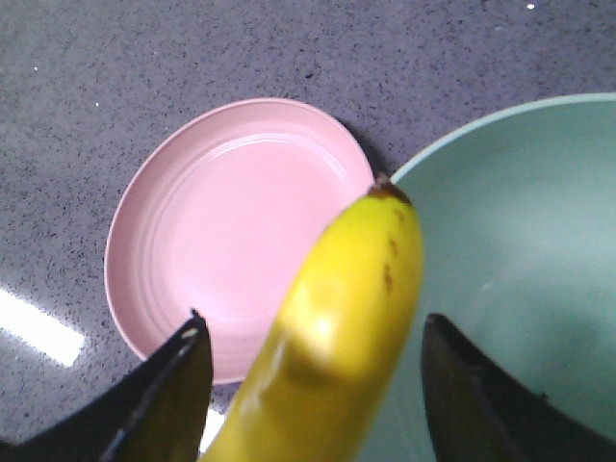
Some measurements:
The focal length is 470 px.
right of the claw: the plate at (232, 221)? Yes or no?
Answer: no
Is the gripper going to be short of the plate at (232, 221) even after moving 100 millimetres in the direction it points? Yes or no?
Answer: yes
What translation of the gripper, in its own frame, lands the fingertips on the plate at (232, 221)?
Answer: 55 millimetres left, then 50 millimetres down, then 222 millimetres forward
